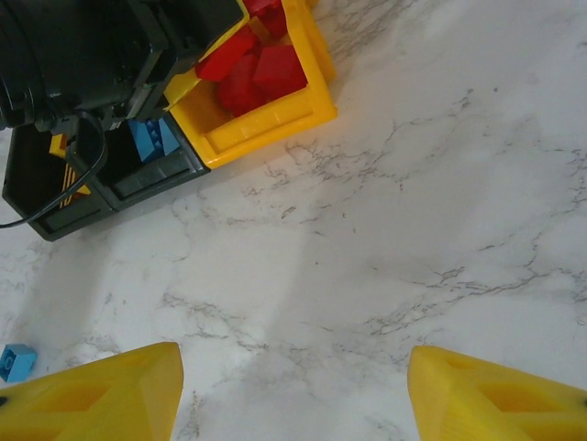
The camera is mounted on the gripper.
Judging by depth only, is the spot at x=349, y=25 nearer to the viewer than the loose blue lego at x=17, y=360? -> yes
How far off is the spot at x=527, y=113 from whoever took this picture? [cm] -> 22.6 cm
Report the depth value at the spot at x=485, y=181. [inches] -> 9.0 in
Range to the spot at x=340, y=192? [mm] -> 276 mm
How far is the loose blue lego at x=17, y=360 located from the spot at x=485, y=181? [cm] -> 48.9 cm
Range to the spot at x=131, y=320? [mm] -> 352 mm
